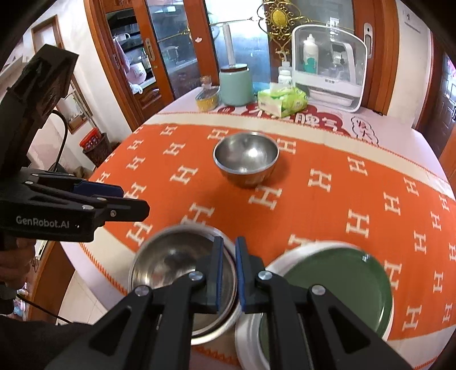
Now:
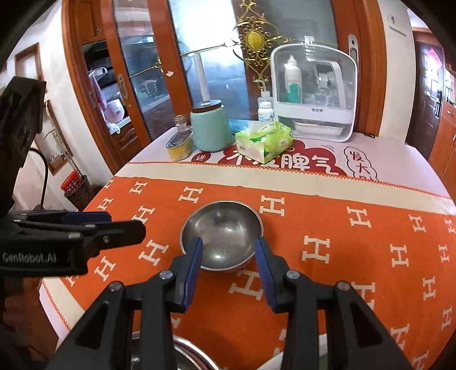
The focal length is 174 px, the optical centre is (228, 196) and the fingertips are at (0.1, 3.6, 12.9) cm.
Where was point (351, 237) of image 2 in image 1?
[350, 178]
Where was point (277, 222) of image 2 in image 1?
[289, 157]
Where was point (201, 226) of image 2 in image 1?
[231, 148]
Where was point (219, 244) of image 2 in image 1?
[243, 162]
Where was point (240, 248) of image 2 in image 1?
[260, 166]
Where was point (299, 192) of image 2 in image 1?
[308, 139]
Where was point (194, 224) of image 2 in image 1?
[224, 147]
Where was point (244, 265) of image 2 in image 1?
[263, 173]
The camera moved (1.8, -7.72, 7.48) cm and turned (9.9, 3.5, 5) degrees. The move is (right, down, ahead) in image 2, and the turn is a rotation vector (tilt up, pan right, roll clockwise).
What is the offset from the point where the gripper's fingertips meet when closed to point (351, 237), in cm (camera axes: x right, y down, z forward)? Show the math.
Same point in image 1: (350, 178)
Lens distortion: too large to triangulate
Estimated depth ≈ 24.0 cm
Right of the camera ≈ 21.3 cm
Down from the camera ≈ 7.1 cm
Offset = (right, down, depth) - fingertips = (21.3, 7.1, 24.0) - (0.1, 3.6, 12.9) = (21.2, 3.5, 11.1) cm
Between the fingers? no
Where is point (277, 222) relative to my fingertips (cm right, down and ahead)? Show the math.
Same point in image 1: (289, 157)
Lens distortion: too large to triangulate
Estimated depth ≈ 29.4 cm
Right of the camera ≈ 8.6 cm
Down from the camera ≈ 4.6 cm
Offset = (right, down, depth) - fingertips = (8.6, 4.6, 29.4) - (0.1, 3.6, 12.9) = (8.5, 1.0, 16.5) cm
Between the fingers? no
